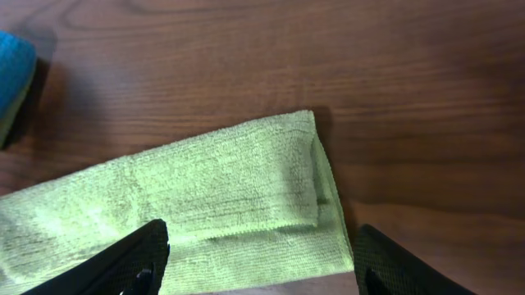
How far are the gripper fingertips from the green cloth located at (235, 184)? Round it. Answer: approximately 4 inches
